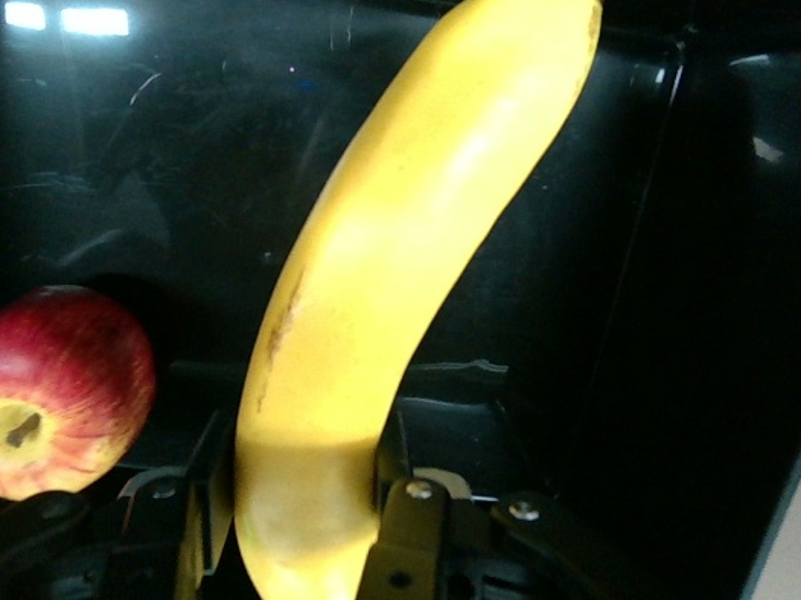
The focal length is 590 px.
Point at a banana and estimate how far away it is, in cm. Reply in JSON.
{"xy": [478, 104], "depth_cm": 11.3}
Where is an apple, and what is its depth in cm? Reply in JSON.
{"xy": [41, 393], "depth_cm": 18.7}
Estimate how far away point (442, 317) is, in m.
0.256
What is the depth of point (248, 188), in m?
0.236
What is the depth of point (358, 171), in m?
0.121
